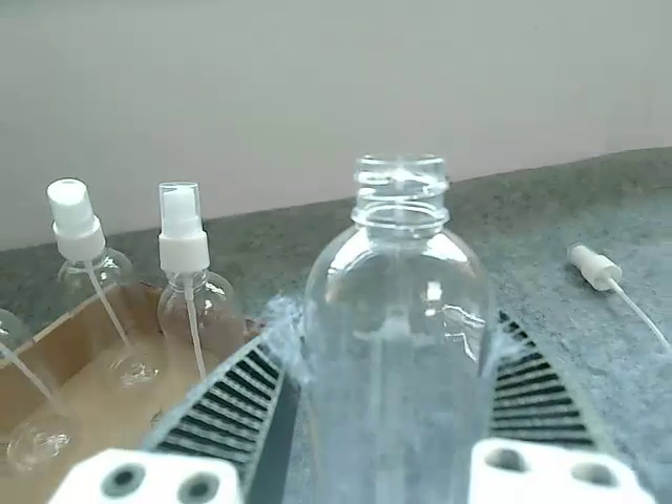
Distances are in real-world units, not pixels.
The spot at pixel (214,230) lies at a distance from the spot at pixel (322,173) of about 0.127 m.
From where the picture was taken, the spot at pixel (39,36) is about 0.376 m away.
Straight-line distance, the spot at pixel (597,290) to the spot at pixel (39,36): 0.490 m.
